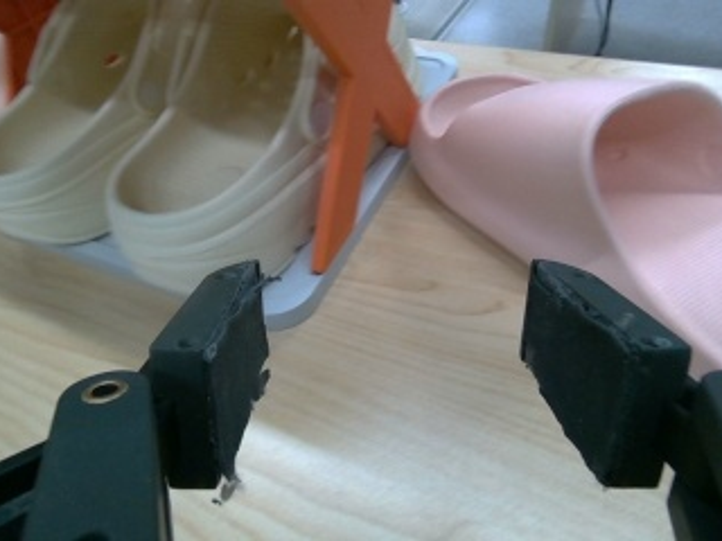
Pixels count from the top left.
In camera coordinates, the slipper located at 646,170 has a depth of 0.25 m.
Relative to the camera, the spot at pixel 610,447 sits at a depth of 0.07 m.
The spot at pixel 502,215 appears at a camera distance of 0.24 m.
As the crow flies, the slipper located at 646,170 to the spot at pixel 680,255 is 0.06 m.
From where the picture was taken, the spot at pixel 395,406 is about 0.21 m away.
Relative to the camera, the spot at pixel 698,273 sits at a depth of 0.20 m.
The depth of the spot at pixel 671,427 is 0.07 m.
